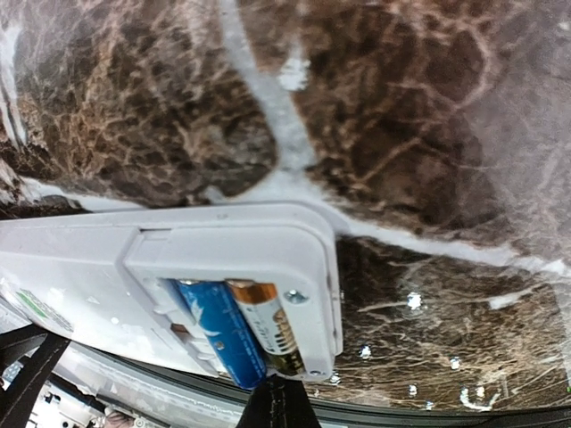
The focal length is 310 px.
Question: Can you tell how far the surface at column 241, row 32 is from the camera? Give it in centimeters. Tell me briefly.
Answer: It's 3.4cm away.

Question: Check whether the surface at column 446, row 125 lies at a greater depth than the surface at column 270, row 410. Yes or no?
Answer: No.

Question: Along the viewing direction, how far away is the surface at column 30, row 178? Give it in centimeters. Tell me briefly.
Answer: 6.3cm, roughly.

